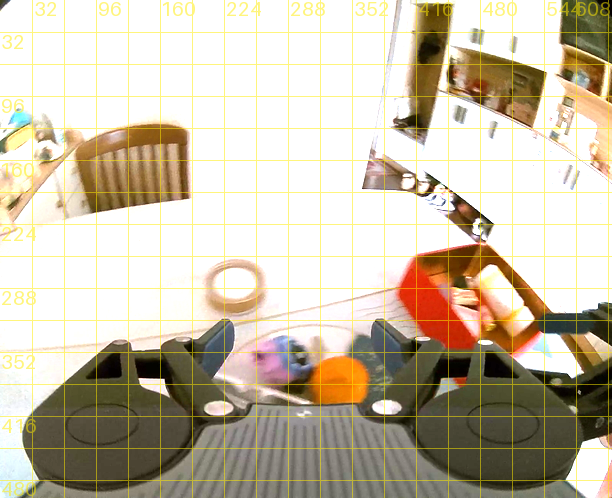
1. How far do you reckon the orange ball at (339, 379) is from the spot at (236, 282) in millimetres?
178 millimetres
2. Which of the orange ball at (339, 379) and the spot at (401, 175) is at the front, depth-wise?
the orange ball at (339, 379)
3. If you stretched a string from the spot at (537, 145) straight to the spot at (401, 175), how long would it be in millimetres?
1514 millimetres
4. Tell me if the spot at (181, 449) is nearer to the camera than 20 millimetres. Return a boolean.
false
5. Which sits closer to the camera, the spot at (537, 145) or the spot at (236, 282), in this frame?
the spot at (236, 282)
